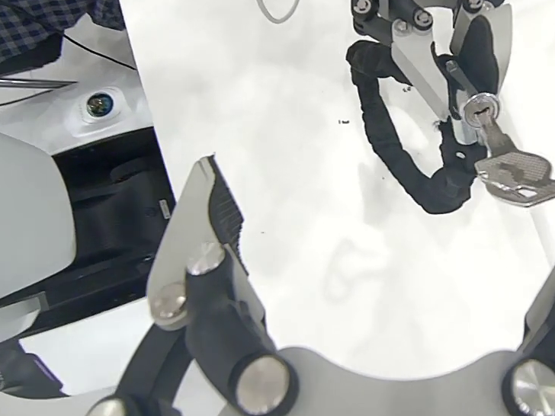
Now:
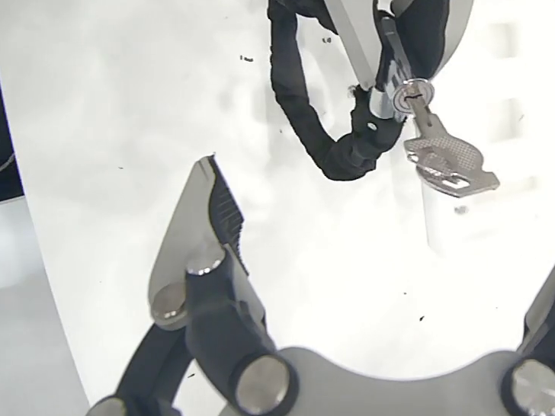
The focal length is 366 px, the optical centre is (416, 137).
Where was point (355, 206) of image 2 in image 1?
[463, 237]
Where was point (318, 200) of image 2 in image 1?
[427, 238]
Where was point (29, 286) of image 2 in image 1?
hidden
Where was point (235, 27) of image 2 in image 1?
[331, 99]
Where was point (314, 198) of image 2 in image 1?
[424, 236]
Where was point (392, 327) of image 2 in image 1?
hidden
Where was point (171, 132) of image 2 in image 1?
[299, 198]
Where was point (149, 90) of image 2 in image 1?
[278, 167]
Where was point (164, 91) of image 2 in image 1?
[289, 166]
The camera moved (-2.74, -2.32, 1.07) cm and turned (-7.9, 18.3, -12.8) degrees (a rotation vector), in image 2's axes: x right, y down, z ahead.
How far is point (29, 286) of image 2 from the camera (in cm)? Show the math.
Match in image 1: hidden, so can't triangulate
Depth by eye ≈ 81.2 cm
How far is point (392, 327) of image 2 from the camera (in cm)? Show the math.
Match in image 1: hidden, so can't triangulate
Depth by eye ≈ 43.7 cm
